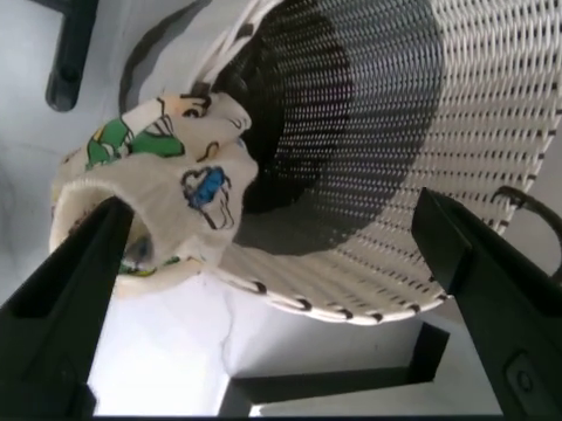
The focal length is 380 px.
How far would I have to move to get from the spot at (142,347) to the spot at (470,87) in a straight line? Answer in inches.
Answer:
27.0 in
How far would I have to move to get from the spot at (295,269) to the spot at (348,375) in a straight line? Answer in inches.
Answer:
34.6 in
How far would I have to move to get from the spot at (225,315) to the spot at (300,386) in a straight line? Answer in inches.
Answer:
11.9 in
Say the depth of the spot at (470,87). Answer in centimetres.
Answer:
52.8 cm
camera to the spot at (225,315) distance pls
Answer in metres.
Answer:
0.796 m
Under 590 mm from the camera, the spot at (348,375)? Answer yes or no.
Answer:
No
